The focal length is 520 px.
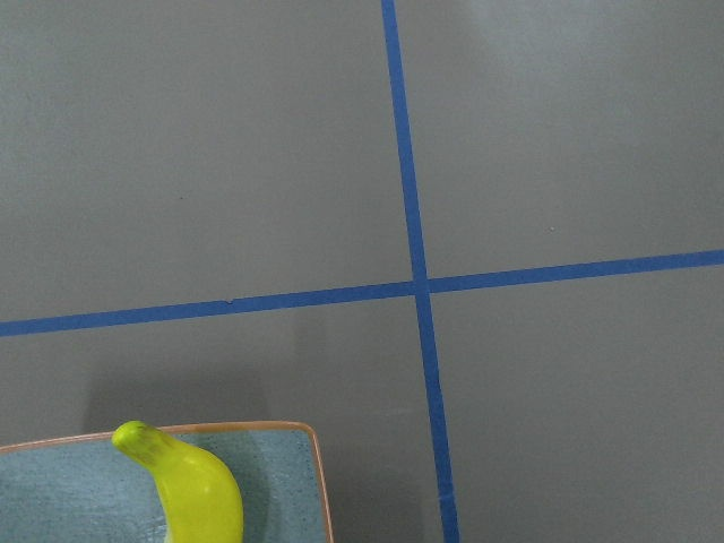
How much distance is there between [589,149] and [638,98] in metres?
0.06

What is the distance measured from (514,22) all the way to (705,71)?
146mm

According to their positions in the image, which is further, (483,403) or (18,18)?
(18,18)

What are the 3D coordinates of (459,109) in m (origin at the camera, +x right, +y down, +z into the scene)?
(0.072, -0.122, 0.390)

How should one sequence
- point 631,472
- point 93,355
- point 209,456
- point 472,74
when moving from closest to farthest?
point 209,456 < point 631,472 < point 93,355 < point 472,74

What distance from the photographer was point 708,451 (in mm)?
343

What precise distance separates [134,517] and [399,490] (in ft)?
0.53

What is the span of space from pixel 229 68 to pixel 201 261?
15.1 cm

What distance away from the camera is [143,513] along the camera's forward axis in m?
0.30

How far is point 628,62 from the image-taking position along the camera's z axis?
15.43 inches

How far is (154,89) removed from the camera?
0.40 m

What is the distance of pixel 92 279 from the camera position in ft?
1.23

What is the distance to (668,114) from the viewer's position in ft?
1.26

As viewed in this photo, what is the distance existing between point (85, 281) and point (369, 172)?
0.22 metres

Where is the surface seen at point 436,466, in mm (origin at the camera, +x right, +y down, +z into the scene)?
(49, 127, 346)

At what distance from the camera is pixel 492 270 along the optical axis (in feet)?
1.21

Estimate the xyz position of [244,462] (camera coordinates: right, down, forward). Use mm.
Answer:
(-66, 106, 296)

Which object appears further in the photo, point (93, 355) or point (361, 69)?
point (361, 69)

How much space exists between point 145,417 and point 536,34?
39.8cm

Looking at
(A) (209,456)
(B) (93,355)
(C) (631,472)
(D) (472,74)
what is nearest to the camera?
(A) (209,456)

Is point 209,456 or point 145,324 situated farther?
point 145,324

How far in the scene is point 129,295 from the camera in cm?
37.2

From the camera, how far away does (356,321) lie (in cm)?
36.4
